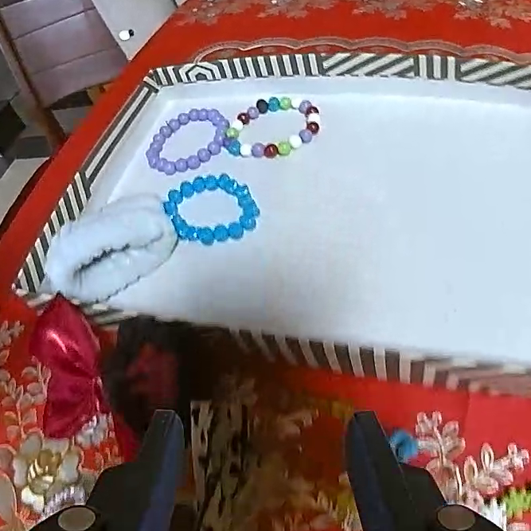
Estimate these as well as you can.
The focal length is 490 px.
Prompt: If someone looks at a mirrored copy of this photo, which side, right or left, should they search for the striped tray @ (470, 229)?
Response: Left

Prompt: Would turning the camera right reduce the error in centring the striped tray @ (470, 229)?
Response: Yes

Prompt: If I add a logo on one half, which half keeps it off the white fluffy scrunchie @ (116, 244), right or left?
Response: Right

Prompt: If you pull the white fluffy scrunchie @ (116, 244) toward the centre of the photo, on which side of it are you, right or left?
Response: Right

